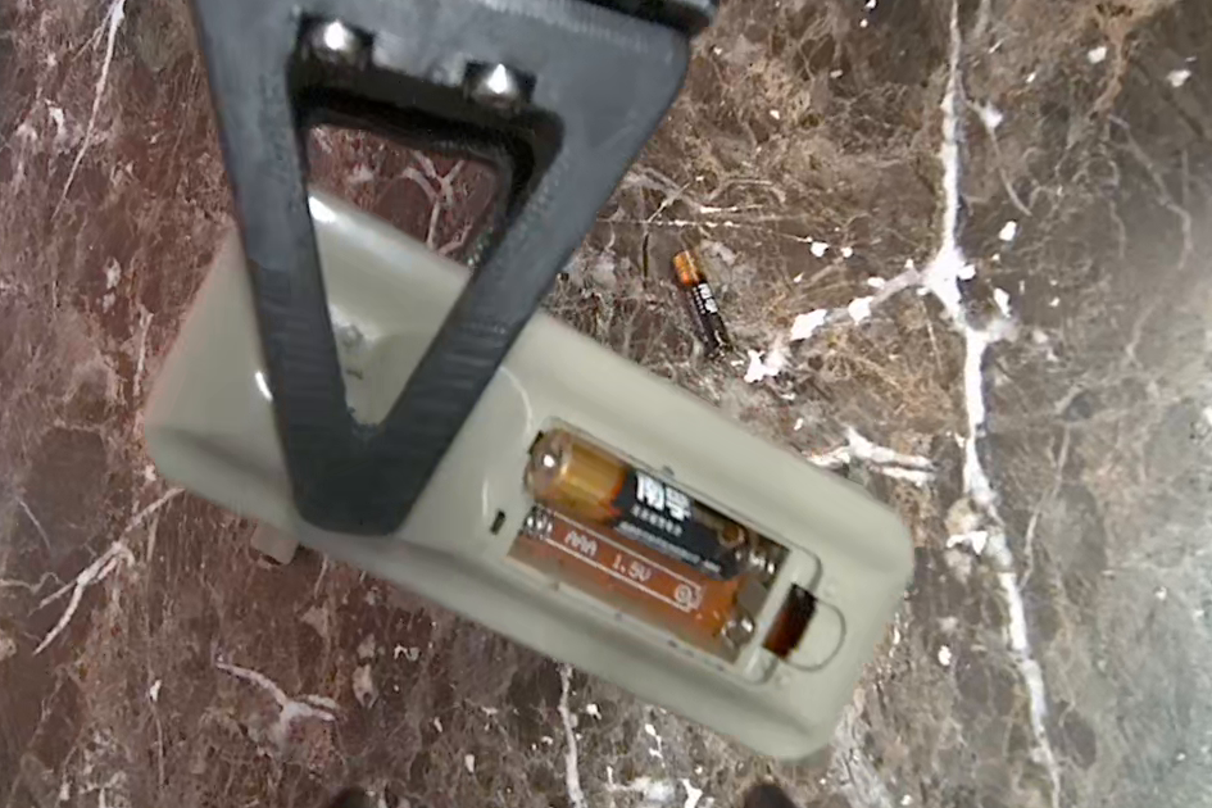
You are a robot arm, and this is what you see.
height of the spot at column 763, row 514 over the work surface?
Its height is 194 mm.
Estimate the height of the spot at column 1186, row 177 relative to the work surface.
It's 0 mm up.
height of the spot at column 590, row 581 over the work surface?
It's 208 mm up.
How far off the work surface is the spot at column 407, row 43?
Its height is 259 mm.
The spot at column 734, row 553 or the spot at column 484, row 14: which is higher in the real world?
It's the spot at column 484, row 14.
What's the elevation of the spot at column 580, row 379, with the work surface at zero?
It's 216 mm up.
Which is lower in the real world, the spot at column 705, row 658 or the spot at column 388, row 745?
It's the spot at column 388, row 745.
